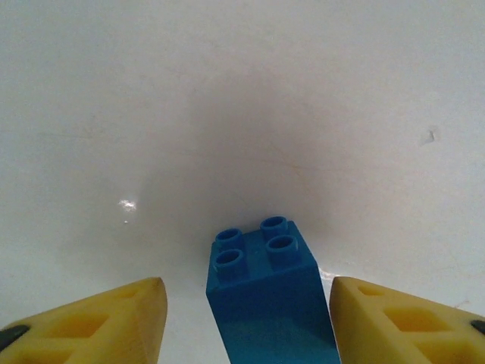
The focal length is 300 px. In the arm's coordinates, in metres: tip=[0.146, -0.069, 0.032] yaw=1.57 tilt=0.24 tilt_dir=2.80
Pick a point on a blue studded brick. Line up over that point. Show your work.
Blue studded brick: pixel (269, 303)
Spot straight below the gripper: (247, 292)
Gap right in the image ≈ 0.004 m
Gap up in the image ≈ 0.004 m
Image right, in the arm's axes = (cos(yaw), sin(yaw)) = (cos(1.57), sin(1.57)) = (0.001, 1.000)
Image up, in the arm's axes = (-sin(yaw), cos(yaw)) = (-1.000, 0.001)
Move = gap right × image right + gap up × image up = 0.004 × (0.001, 1.000) + 0.004 × (-1.000, 0.001) = (-0.004, 0.004) m
Goal = tip + move = (0.146, -0.069) + (-0.004, 0.004) = (0.142, -0.065) m
Length of the move = √((-0.004)² + 0.004²) = 0.006 m
Lined up to begin with (within 0.02 m)? 0.006 < 0.02, so yes
